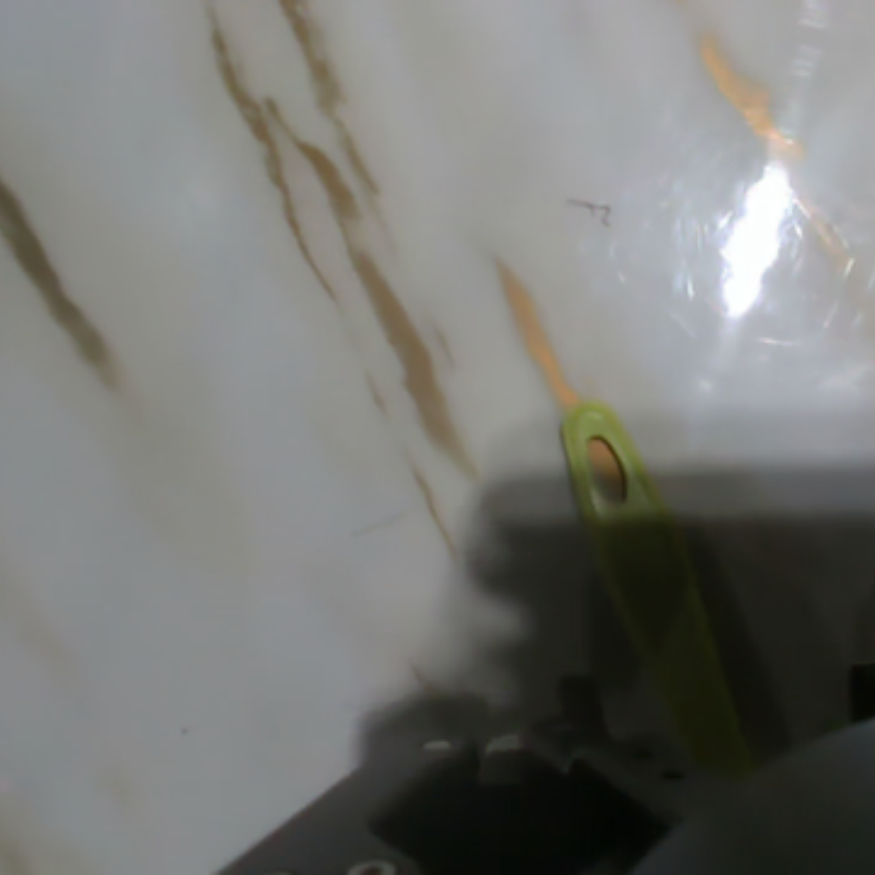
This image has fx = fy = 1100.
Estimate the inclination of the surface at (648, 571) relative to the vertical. 90 deg.
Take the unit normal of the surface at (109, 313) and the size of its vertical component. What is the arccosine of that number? 0 deg.
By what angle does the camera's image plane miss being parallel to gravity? 79 deg.
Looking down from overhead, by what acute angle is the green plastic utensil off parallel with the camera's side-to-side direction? 69 deg.
